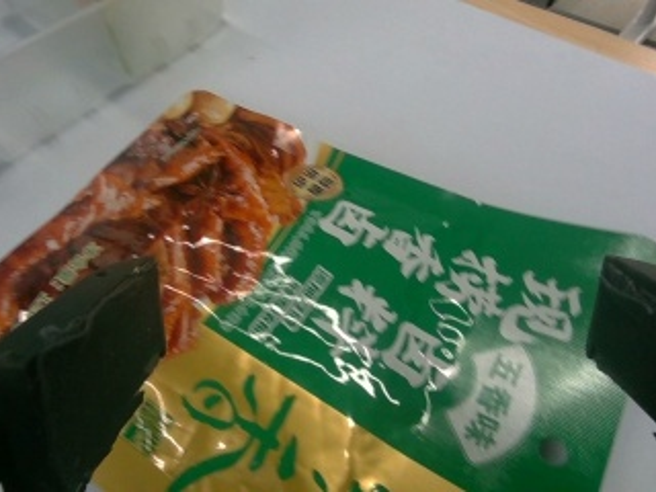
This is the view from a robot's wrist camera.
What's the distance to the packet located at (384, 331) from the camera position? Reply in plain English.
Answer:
From where the picture was taken, the packet located at (384, 331) is about 15.8 centimetres away.
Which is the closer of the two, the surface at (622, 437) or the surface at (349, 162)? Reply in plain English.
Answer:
Depth-wise, of the surface at (622, 437) and the surface at (349, 162), the nearer is the surface at (622, 437).
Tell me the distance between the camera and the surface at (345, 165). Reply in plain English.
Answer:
Measured from the camera, the surface at (345, 165) is 20.6 centimetres away.
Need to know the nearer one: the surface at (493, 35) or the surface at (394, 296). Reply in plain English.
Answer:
Of the two, the surface at (493, 35) and the surface at (394, 296), the one nearest the camera is the surface at (394, 296).
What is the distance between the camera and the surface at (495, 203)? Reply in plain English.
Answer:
Seen from the camera, the surface at (495, 203) lies at a depth of 20.0 centimetres.
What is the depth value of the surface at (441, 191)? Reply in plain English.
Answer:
The surface at (441, 191) sits 19.2 centimetres from the camera.
